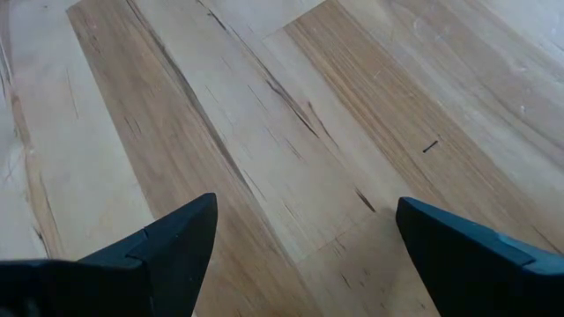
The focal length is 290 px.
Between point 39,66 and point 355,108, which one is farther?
point 39,66

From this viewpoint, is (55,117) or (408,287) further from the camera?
(55,117)

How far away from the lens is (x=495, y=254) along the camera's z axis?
66mm

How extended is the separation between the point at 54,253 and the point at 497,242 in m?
0.172

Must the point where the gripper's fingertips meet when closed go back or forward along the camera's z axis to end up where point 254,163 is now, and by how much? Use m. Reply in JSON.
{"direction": "forward", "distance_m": 0.020}

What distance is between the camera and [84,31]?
0.170m

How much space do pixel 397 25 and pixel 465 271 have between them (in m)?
0.114

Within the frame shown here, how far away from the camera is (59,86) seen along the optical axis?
16.0 cm

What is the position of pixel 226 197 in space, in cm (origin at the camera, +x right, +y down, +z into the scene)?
(-2.7, 1.7, 12.6)

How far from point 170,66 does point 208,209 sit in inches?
3.82

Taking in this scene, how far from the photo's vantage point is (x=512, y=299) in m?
0.063

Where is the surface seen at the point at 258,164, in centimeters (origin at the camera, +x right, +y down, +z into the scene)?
(-1.3, 0.2, 12.8)

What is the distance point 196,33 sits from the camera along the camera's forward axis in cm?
15.6

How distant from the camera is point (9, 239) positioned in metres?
0.136

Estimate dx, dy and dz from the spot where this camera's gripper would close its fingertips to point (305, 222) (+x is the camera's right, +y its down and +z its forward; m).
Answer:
(-0.003, 0.008, 0.009)

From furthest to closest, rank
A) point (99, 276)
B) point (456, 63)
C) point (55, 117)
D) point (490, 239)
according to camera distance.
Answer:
point (55, 117), point (456, 63), point (490, 239), point (99, 276)

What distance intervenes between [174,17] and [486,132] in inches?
6.64

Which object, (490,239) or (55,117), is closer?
(490,239)

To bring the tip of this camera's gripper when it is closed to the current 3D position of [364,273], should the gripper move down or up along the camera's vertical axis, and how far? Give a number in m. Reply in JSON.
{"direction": "down", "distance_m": 0.025}

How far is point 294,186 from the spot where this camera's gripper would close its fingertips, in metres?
0.017

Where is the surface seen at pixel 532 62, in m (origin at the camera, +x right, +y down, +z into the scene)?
(0.106, -0.041, 0.122)

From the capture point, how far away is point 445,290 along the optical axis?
0.271ft

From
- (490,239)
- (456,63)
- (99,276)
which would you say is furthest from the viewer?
(456,63)

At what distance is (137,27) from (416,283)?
19.1 centimetres

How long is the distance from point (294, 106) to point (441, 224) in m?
0.079

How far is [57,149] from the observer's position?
0.483 feet

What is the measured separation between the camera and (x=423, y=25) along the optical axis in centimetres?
13.6
